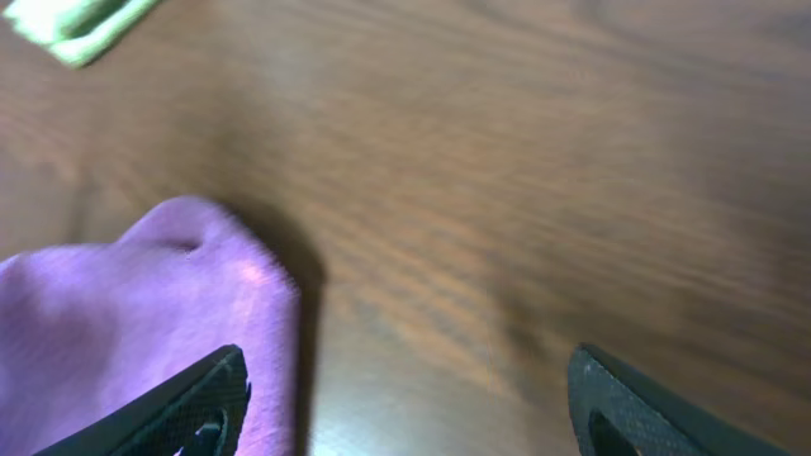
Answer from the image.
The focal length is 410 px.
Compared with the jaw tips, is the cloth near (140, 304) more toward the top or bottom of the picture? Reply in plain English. The cloth near (140, 304) is closer to the top edge than the jaw tips.
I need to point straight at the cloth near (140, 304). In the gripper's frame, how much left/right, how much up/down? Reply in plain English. To line the gripper up with the cloth near (140, 304) in its own frame, it should move 151 millimetres to the left and 68 millimetres down.
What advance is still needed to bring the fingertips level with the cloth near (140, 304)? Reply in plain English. Moving straight along its axis, the tool tip reaches the level of the cloth near (140, 304) after 122 millimetres.
